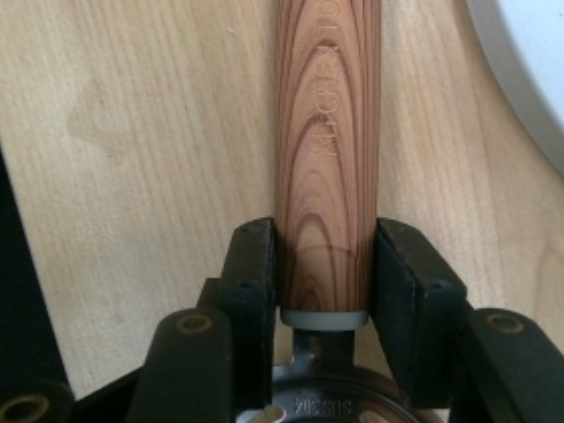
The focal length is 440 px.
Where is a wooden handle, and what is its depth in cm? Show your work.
Position in the image: (327, 53)
Opposite edges: (278, 157), (375, 157)
Span in the image = 375 - 278 = 97 px
True span ≈ 1.9 cm
Depth = focal length · true span / span in the image = 440 · 1.9 / 97 = 8.6 cm
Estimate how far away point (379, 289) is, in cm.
8.9
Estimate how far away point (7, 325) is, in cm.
18.8
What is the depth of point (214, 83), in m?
0.107
